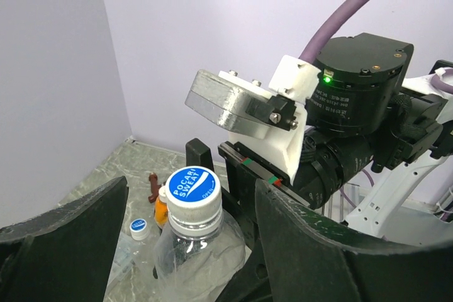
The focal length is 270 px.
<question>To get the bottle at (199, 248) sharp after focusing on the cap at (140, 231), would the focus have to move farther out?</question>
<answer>no</answer>
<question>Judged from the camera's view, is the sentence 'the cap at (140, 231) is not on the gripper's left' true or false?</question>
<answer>false</answer>
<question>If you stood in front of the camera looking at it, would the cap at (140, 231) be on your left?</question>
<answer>no</answer>
